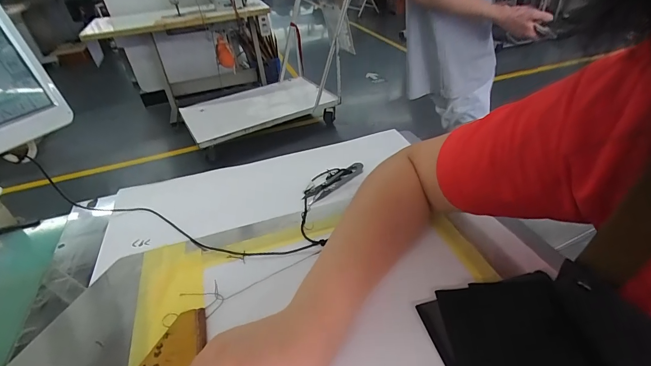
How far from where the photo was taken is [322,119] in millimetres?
2268

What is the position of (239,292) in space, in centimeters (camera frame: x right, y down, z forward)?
(-8.4, 10.7, 33.4)

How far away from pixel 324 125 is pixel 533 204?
6.841 feet

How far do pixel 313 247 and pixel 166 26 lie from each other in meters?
2.091

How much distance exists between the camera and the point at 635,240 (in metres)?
0.202

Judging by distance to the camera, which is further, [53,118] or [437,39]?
[437,39]

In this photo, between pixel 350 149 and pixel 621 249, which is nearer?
pixel 621 249

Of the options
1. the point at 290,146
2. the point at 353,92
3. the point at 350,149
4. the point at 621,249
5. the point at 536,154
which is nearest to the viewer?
the point at 621,249

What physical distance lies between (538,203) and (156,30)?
7.739 feet

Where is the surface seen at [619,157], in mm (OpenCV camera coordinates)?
(175, -15, 203)

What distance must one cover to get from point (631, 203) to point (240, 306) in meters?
0.305

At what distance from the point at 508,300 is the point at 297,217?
23.4 cm

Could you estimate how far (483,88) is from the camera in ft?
3.457

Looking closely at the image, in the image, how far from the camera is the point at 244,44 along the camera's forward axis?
8.212 ft

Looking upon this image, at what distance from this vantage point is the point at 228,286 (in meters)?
0.338

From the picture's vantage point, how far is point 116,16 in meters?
2.320

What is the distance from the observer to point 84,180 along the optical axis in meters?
1.970

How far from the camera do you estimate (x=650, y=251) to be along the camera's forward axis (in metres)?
0.200

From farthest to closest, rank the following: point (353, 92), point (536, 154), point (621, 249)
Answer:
1. point (353, 92)
2. point (536, 154)
3. point (621, 249)

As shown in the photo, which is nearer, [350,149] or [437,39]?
[350,149]

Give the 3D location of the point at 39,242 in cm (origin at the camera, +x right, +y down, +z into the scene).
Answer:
(-34.0, 7.1, 40.7)

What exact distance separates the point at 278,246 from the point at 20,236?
324 mm

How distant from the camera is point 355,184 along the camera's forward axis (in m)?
0.464
